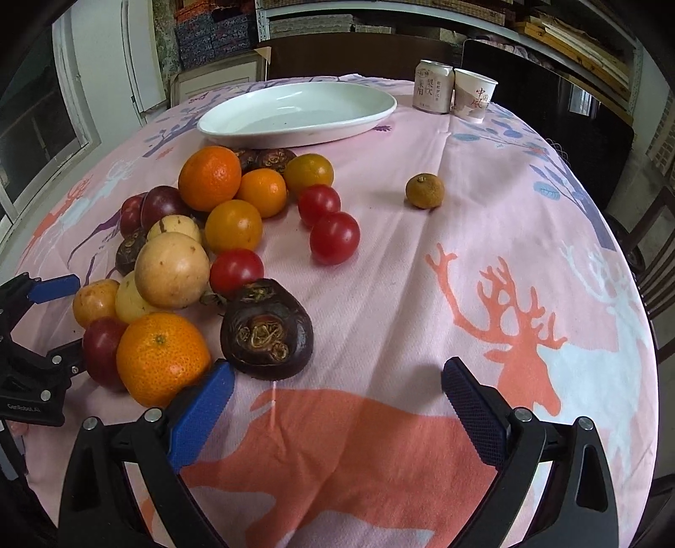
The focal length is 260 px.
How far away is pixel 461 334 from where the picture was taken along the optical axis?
0.402 feet

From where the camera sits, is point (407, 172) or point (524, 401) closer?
point (524, 401)

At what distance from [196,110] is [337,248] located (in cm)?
54.0

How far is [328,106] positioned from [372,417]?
15.23 inches

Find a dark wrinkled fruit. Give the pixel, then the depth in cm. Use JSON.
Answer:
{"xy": [267, 330], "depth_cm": 10.6}

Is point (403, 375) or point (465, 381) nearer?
point (465, 381)

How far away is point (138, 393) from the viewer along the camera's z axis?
8.0 centimetres

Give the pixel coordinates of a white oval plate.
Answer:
(304, 127)

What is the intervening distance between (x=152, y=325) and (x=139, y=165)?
34.1 centimetres

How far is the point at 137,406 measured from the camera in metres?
0.095

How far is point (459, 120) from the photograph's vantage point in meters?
0.307

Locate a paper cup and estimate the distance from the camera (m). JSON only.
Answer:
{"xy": [473, 95], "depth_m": 0.272}

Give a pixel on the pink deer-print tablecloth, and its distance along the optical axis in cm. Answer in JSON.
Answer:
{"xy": [422, 295], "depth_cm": 13.5}

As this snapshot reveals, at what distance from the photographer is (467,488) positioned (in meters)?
0.077

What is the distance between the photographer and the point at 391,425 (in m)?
0.098

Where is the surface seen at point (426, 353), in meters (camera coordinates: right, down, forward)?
(0.042, 0.032, 0.118)

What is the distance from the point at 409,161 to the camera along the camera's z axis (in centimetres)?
22.4

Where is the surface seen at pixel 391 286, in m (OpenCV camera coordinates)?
(0.028, -0.001, 0.140)

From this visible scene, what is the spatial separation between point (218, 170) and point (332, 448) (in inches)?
6.21

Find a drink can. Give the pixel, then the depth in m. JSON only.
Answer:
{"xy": [433, 92], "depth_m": 0.299}

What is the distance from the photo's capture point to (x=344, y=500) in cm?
7.9

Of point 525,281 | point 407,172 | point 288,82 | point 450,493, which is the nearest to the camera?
point 450,493
